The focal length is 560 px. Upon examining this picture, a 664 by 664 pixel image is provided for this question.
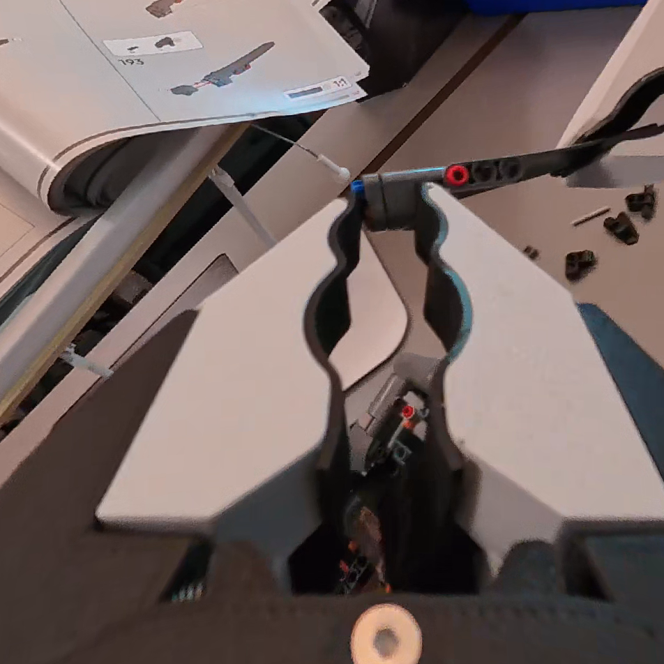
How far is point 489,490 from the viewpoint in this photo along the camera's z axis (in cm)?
6.9

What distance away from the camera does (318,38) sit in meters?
0.351

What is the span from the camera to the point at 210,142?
0.335m

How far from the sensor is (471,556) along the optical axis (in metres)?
0.259

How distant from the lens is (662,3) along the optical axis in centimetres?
12.5

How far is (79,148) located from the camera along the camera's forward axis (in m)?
0.263

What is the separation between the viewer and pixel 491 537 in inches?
2.88

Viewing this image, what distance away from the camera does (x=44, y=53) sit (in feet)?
0.975
